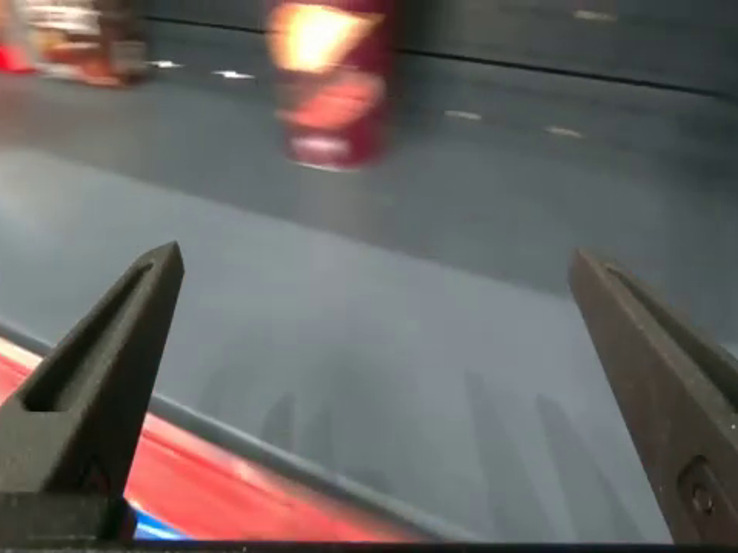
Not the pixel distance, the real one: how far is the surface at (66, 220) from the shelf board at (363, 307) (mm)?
approximately 205 mm
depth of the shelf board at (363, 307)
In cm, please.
approximately 26.2 cm
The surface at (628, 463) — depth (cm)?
approximately 20.3 cm
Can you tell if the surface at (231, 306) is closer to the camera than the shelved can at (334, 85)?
yes
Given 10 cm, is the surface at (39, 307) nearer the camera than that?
no
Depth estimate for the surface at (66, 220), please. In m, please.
approximately 0.313 m
